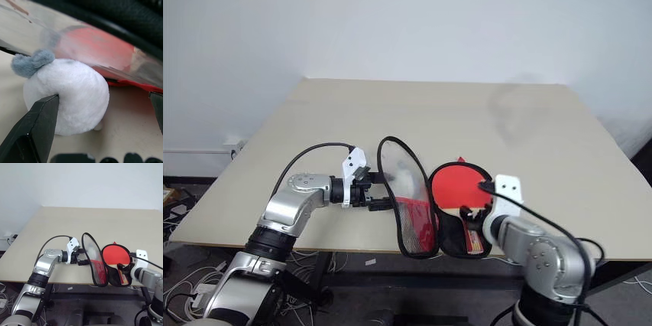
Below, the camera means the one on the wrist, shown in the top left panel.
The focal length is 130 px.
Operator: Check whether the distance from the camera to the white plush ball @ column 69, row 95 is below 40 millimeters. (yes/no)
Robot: no
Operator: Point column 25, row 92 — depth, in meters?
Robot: about 0.117 meters
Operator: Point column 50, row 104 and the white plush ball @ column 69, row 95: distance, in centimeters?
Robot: about 1.8 centimeters
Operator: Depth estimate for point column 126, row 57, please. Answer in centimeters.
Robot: about 7.6 centimeters
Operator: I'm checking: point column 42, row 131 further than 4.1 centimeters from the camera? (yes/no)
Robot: yes
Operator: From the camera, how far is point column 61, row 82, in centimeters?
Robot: about 9.6 centimeters
